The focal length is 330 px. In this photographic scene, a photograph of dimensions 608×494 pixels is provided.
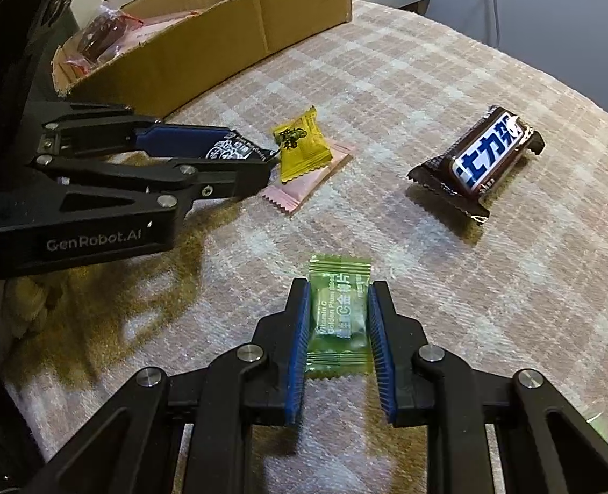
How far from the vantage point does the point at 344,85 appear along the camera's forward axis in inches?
7.82

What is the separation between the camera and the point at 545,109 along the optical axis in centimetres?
16.3

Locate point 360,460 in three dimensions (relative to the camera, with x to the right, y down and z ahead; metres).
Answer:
(0.018, 0.078, 0.099)

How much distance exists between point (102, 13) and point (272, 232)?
0.254 m

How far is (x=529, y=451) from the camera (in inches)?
1.80

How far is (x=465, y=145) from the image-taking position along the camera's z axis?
5.28 inches

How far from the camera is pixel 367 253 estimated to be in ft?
0.460

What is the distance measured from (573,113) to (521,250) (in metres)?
0.131

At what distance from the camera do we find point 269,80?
21.6 cm

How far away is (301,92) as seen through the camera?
0.663ft

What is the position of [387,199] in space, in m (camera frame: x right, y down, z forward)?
(0.039, -0.022, 0.152)

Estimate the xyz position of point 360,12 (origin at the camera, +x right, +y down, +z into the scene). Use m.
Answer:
(0.051, -0.226, 0.257)

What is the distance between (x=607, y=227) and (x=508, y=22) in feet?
1.933

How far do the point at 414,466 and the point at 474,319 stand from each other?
6.3 centimetres

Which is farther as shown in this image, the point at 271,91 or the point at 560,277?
the point at 271,91

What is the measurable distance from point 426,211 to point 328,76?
12.6 cm

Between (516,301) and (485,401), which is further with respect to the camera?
(516,301)

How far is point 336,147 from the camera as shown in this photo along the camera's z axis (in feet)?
0.562

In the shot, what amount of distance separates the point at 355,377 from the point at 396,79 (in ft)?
0.605

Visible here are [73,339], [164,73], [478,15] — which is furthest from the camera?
[478,15]

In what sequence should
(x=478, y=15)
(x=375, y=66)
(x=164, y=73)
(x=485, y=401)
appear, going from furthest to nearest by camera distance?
1. (x=478, y=15)
2. (x=375, y=66)
3. (x=164, y=73)
4. (x=485, y=401)

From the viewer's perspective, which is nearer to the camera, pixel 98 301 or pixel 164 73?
pixel 98 301

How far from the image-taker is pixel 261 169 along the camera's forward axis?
0.157m
